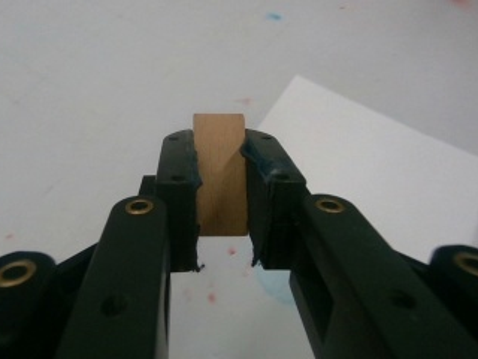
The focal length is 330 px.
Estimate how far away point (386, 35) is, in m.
0.264
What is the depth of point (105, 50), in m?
0.278
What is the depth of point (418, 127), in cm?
22.6
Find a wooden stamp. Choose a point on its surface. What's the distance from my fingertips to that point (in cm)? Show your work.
Where the fingertips would meet: pixel (214, 165), depth ≈ 10.8 cm
Wooden stamp: pixel (220, 171), depth ≈ 10.6 cm
Forward = object depth − fingertip depth = 10.6 − 10.8 = -0.2 cm
Right of the fingertips ≈ 0.2 cm
Down from the fingertips ≈ 0.2 cm
Total distance = √(forward² + right² + down²) = √((-0.2)² + 0.2² + 0.2²) = 0.3 cm
